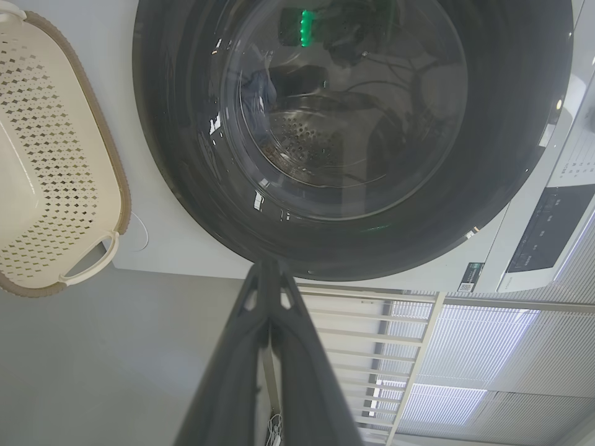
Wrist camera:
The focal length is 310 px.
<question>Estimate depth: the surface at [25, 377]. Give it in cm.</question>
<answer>~39.3 cm</answer>
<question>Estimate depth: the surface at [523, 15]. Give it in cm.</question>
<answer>~25.8 cm</answer>
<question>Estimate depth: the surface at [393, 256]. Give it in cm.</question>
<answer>~40.8 cm</answer>
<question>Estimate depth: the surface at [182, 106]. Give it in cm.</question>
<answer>~32.3 cm</answer>
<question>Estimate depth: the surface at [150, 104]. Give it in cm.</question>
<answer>~32.3 cm</answer>
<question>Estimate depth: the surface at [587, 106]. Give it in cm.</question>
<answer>~31.2 cm</answer>
